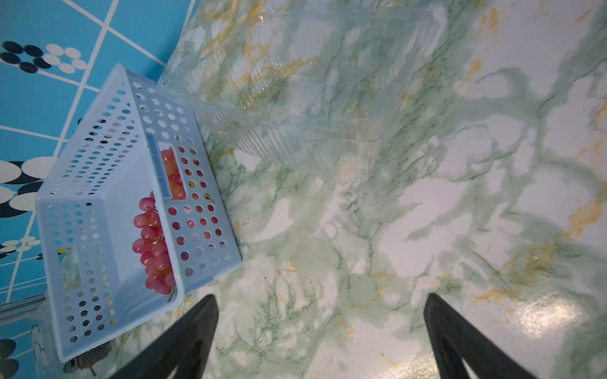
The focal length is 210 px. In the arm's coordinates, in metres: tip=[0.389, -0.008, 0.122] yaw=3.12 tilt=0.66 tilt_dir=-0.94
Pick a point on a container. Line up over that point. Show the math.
Container: pixel (298, 90)
Where the gripper would land: (367, 250)
Gap right in the picture ≈ -0.072 m
Gap up in the picture ≈ 0.152 m
Picture right, in the arm's axes = (cos(yaw), sin(yaw)) = (cos(3.12), sin(3.12)) = (-1.000, 0.022)
Picture up, in the arm's axes = (-sin(yaw), cos(yaw)) = (-0.022, -1.000)
Move = gap right × picture right + gap up × picture up = -0.072 × (-1.000, 0.022) + 0.152 × (-0.022, -1.000) = (0.069, -0.154) m
Goal = tip + move = (0.389, -0.008) + (0.069, -0.154) = (0.458, -0.162) m
Distance to move = √(0.069² + (-0.154)²) = 0.169 m
Lined up already (within 0.02 m)? 0.169 ≥ 0.02, so no
